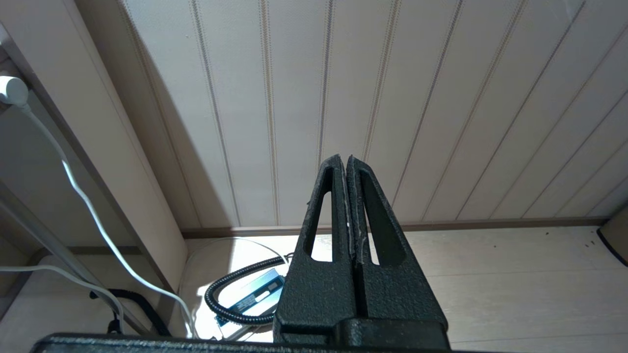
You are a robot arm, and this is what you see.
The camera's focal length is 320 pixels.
**Question:** Work out how far point (27, 240) is from the camera's viewpoint.
**Answer:** 35.5 in

**Question:** distance camera point (608, 25)
**Answer:** 23.0 in

**Question:** Need depth of point (468, 261) from the camera.
**Answer:** 36.2 in

**Question:** Tell me how far into the scene point (155, 134) sits, measured from the camera.
**Answer:** 28.0 in

**Question:** Where along the depth axis is point (204, 90), counting from the camera?
**Answer:** 25.2 in

**Question:** Depth of point (336, 115) from the viewer?
**Answer:** 27.5 in

**Question:** the depth at point (224, 199)?
**Answer:** 34.5 in

